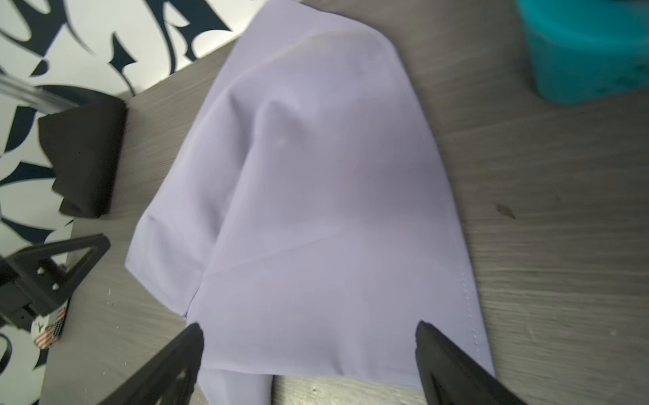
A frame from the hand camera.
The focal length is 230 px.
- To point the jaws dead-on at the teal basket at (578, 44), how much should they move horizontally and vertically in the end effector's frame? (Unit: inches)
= 3.4 right, 3.8 up
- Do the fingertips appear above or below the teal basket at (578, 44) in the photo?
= below
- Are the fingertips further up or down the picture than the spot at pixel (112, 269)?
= down
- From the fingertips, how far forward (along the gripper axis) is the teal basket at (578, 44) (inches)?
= 1.0
